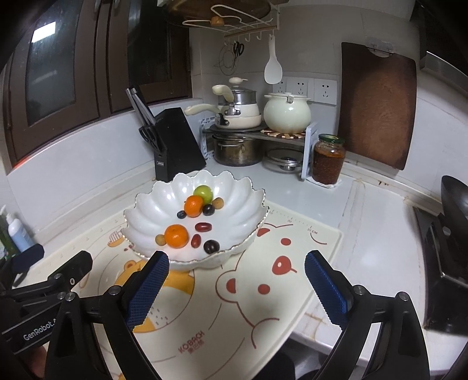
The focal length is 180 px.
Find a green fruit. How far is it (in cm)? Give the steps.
Location: (202, 191)
Edge pixels: (197, 186), (211, 201)
Size in the image = sqrt((211 - 197)^2 + (201 - 186)^2) = 21 px
True size ≈ 4.8 cm
Distance = focal length * true size / size in the image = 180 * 4.8 / 21 = 41.1 cm
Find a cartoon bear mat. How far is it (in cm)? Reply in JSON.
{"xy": [263, 310], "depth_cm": 22.4}
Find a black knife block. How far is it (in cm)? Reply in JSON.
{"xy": [178, 143], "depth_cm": 51.5}
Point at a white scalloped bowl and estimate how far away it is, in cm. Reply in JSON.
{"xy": [149, 204], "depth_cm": 38.4}
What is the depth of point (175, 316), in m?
0.215
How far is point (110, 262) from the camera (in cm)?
29.0
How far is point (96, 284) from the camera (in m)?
0.241
